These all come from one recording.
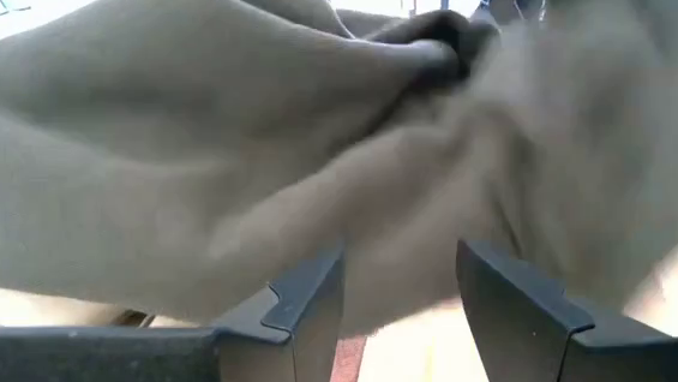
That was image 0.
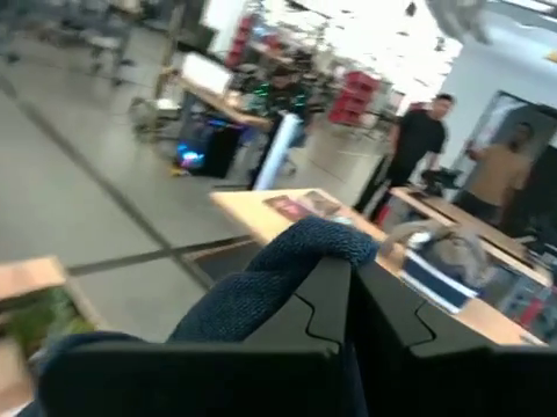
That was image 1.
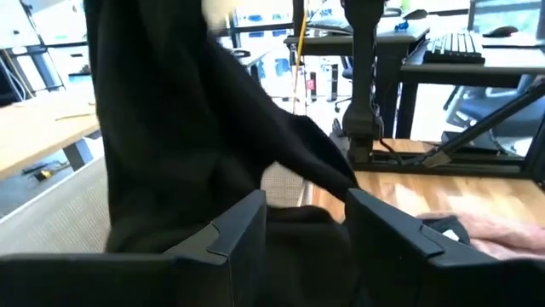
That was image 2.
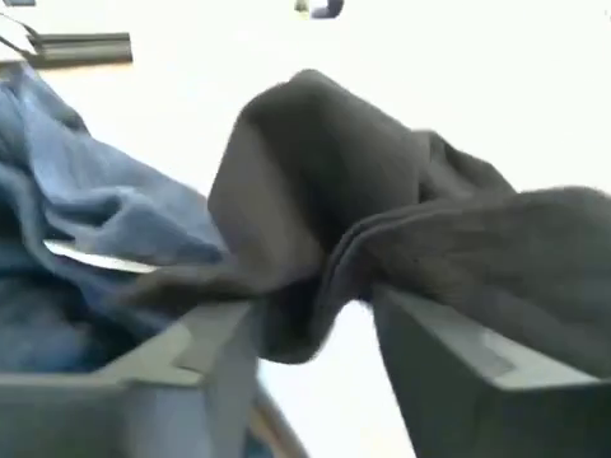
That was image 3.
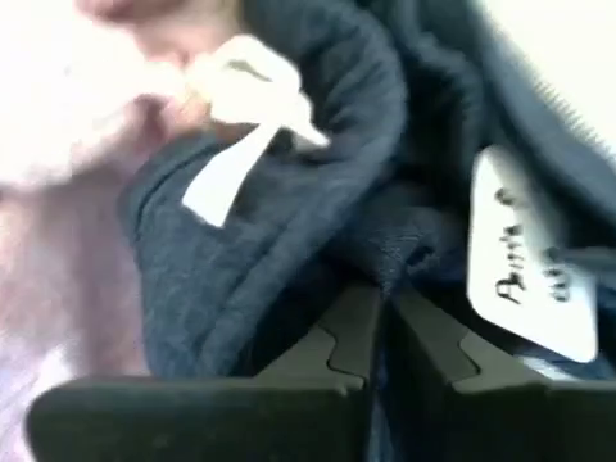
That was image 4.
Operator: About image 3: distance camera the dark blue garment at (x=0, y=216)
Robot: About 11.8 centimeters
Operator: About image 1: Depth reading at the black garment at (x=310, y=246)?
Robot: About 10.0 centimeters
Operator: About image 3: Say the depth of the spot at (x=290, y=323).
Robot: About 10.3 centimeters
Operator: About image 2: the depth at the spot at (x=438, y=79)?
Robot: About 89.5 centimeters
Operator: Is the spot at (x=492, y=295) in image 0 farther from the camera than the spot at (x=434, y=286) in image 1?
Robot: Nope
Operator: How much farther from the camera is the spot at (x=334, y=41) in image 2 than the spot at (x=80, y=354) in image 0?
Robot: 101.5 centimeters
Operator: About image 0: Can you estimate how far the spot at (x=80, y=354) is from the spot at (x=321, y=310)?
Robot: About 4.5 centimeters
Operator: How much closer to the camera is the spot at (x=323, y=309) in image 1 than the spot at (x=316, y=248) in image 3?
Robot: 3.4 centimeters
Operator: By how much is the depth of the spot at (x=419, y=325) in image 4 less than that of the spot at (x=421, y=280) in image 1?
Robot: 121.8 centimeters
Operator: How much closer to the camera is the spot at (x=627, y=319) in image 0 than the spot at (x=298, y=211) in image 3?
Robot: 4.3 centimeters
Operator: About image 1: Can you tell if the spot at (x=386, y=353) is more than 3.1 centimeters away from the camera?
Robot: Yep
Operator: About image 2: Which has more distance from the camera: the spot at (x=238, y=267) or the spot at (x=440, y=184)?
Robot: The spot at (x=440, y=184)
